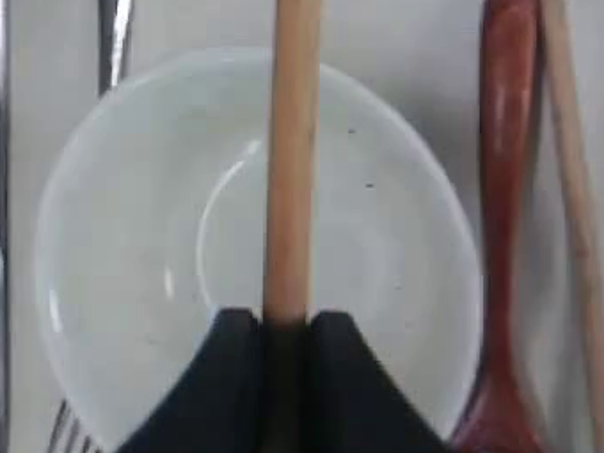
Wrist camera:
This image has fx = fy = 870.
Operator: Can you estimate how far the point at x=11, y=398 is from the point at x=217, y=247 (centimetres)?
Robot: 11.0
Operator: Say how far the point at x=306, y=416 is from the point at x=38, y=361. Answer in centimetres.
Robot: 25.1
Operator: distance from the point at x=537, y=279 to the point at x=7, y=98 (centimetres)?
Robot: 20.0
Operator: Of the point at x=11, y=398 and the point at x=306, y=416, which lies nearer to the camera?
Robot: point at x=306, y=416
Operator: Camera-to-point at x=4, y=285 range (centimetres)?
Robot: 33.0
Operator: Taking the point at x=537, y=279 as the reference, how far behind it is the point at x=7, y=98 in depth (centimetres)?
Robot: 6.3
